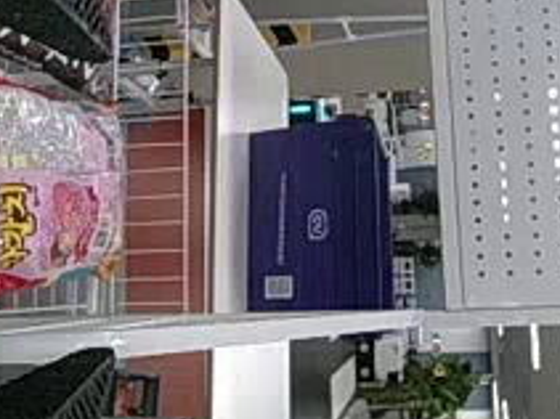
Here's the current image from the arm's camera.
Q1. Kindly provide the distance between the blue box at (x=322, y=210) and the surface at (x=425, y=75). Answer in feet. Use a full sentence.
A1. The actual distance between the blue box at (x=322, y=210) and the surface at (x=425, y=75) is close to 5.2 ft.

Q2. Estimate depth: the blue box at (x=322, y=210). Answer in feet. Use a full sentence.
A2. The blue box at (x=322, y=210) has a depth from the camera of 4.6 ft.

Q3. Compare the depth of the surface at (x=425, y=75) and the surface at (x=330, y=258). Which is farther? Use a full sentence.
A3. In terms of distance to the camera, between the surface at (x=425, y=75) and the surface at (x=330, y=258) the larger belongs to the surface at (x=425, y=75).

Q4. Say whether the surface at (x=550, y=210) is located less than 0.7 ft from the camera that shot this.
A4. no

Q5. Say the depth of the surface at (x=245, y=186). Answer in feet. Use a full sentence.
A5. Relative to the camera, the surface at (x=245, y=186) sits at a depth of 4.8 ft.

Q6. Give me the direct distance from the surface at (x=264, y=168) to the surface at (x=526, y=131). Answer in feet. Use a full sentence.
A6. The surface at (x=264, y=168) and the surface at (x=526, y=131) are 3.3 ft apart.

